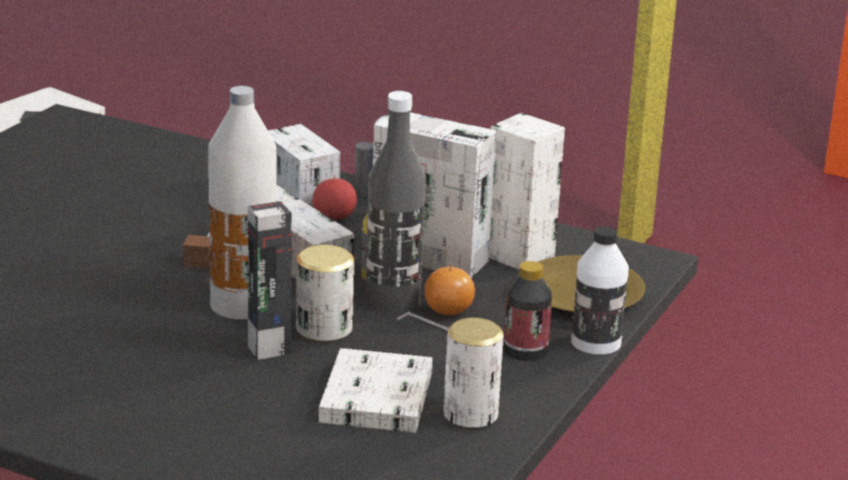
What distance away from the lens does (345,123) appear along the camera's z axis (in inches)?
211.10

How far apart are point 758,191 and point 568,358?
276.6 centimetres

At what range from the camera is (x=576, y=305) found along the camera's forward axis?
2.388 metres

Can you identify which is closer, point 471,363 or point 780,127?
point 471,363

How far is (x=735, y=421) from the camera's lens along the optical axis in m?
3.920

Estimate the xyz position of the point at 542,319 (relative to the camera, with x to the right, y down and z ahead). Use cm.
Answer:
(15.3, 10.3, 234.9)

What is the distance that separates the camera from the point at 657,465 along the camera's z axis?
3.750 m

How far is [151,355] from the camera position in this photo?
7.693 ft

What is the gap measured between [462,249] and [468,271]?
1.33 inches

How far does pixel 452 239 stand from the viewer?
2.562 meters

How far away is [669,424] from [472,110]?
1.819 metres

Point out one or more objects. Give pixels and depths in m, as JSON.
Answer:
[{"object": "box", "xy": [525, 190], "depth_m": 2.552}]

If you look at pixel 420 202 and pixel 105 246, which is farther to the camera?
pixel 105 246

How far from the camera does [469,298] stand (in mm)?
2453

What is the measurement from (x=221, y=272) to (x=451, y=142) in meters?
0.364

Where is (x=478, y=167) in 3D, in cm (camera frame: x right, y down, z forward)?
(7.5, -10.0, 250.7)

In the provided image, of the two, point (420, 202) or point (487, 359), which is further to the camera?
point (420, 202)

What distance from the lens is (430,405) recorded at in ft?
7.413
